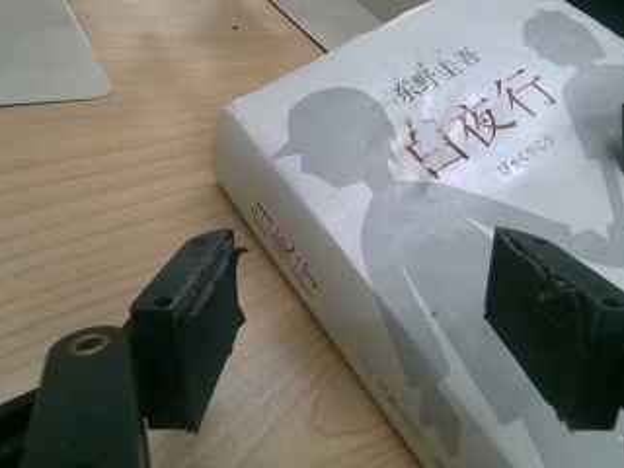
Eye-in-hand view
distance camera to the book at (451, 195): 0.139 m.
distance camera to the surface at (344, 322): 0.133 m.
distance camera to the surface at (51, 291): 0.133 m.
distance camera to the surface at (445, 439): 0.114 m.
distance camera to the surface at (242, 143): 0.150 m.
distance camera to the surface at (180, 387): 0.069 m.
